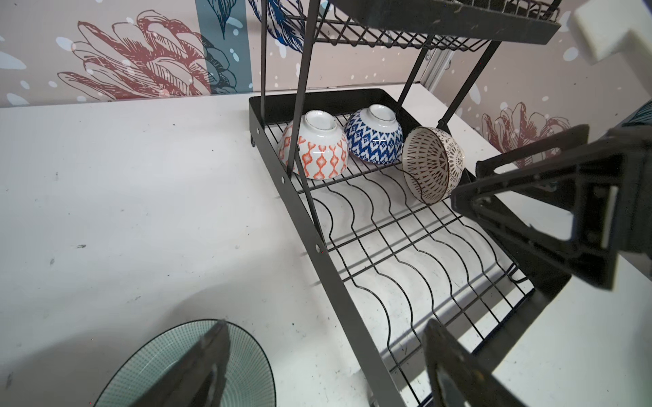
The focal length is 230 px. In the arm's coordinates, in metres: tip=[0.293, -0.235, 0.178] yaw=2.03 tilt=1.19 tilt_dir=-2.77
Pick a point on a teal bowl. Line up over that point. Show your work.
Teal bowl: pixel (250, 389)
Where the gripper would land: (286, 374)
Offset right in the picture ≈ -0.031 m
Offset up in the picture ≈ -0.013 m
Picture right, in the arm's axes = (cos(yaw), sin(yaw)) = (cos(2.03), sin(2.03)) = (-0.443, 0.896)
Picture up, in the arm's axes = (-sin(yaw), cos(yaw)) = (-0.896, -0.443)
Move = offset right * picture right + offset up * picture up = -0.031 * (-0.443, 0.896) + (-0.013) * (-0.896, -0.443) = (0.025, -0.022) m
New position = tip + move = (0.293, -0.235) + (0.025, -0.022) = (0.318, -0.257) m
Distance to move = sqrt(0.025^2 + (-0.022)^2) = 0.033 m
Already lined up (within 0.02 m)? 0.033 >= 0.02, so no
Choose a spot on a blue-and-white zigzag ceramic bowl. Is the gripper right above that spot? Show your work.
Blue-and-white zigzag ceramic bowl: pixel (372, 129)
Where the gripper would land: (286, 374)
Offset right in the picture ≈ 0.099 m
Offset up in the picture ≈ 0.296 m
Picture right, in the arm's axes = (cos(yaw), sin(yaw)) = (cos(2.03), sin(2.03)) = (-0.443, 0.896)
Picture up, in the arm's axes = (-sin(yaw), cos(yaw)) = (-0.896, -0.443)
Move = offset right * picture right + offset up * picture up = 0.099 * (-0.443, 0.896) + 0.296 * (-0.896, -0.443) = (-0.309, -0.042) m
New position = tip + move = (0.293, -0.235) + (-0.309, -0.042) = (-0.016, -0.277) m
Distance to move = sqrt((-0.309)^2 + (-0.042)^2) = 0.312 m
Lined up (within 0.02 m)? 0.312 >= 0.02, so no
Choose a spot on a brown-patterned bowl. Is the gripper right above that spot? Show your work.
Brown-patterned bowl: pixel (433, 156)
Where the gripper would land: (286, 374)
Offset right in the picture ≈ 0.195 m
Offset up in the picture ≈ 0.257 m
Picture right, in the arm's axes = (cos(yaw), sin(yaw)) = (cos(2.03), sin(2.03)) = (-0.443, 0.896)
Picture up, in the arm's axes = (-sin(yaw), cos(yaw)) = (-0.896, -0.443)
Move = offset right * picture right + offset up * picture up = 0.195 * (-0.443, 0.896) + 0.257 * (-0.896, -0.443) = (-0.317, 0.061) m
New position = tip + move = (0.293, -0.235) + (-0.317, 0.061) = (-0.024, -0.174) m
Distance to move = sqrt((-0.317)^2 + 0.061^2) = 0.323 m
Lined up (within 0.02 m)? 0.323 >= 0.02, so no
